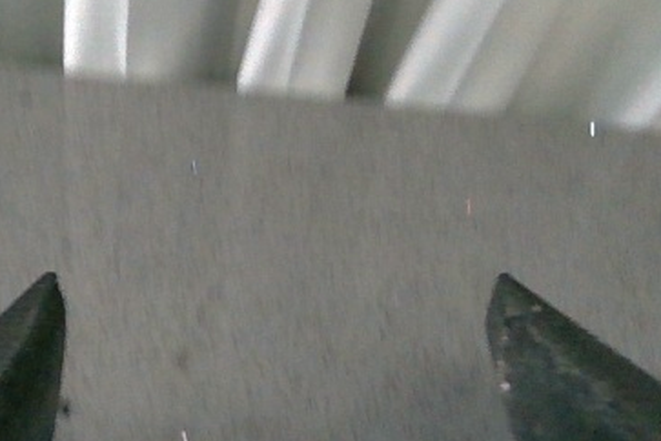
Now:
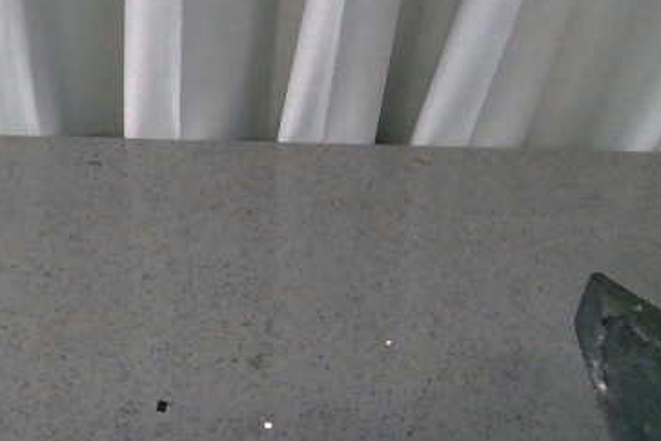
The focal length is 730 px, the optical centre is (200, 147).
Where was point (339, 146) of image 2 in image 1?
[304, 97]
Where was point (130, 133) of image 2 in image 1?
[69, 64]
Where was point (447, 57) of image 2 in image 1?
[434, 7]
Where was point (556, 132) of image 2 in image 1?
[543, 98]
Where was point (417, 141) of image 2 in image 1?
[391, 97]
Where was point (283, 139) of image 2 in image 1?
[243, 81]
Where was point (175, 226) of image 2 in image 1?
[108, 182]
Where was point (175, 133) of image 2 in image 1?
[121, 69]
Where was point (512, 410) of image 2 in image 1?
[461, 434]
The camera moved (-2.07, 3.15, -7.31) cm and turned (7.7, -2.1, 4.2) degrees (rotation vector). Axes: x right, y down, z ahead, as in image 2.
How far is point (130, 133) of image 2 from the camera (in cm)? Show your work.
Match in image 1: (69, 64)
Lens distortion: small
Without the rotation = (69, 64) rotated by (-7.7, 2.1, -4.2) degrees = (95, 171)
Shift in y = 171 - 133 = 38 px
Pixels from centre = 171 - 147 = 24 px
Depth = (focal length * move down - pixels from centre * move ahead) / shift = (730 * 3.15 - 24 * (-7.31)) / 38 = (2299.5 - (-175.44)) / 38 = 2474.94 / 38 = 65.1 cm
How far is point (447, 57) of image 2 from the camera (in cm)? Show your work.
Match in image 1: (434, 7)
Lens distortion: small
Without the rotation = (434, 7) rotated by (-7.7, 2.1, -4.2) degrees = (452, 88)
Shift in y = 88 - 57 = 31 px
Pixels from centre = 88 - 147 = -59 px
Depth = (focal length * move down - pixels from centre * move ahead) / shift = (730 * 3.15 - (-59) * (-7.31)) / 31 = (2299.5 - 431.29) / 31 = 1868.21 / 31 = 60.3 cm
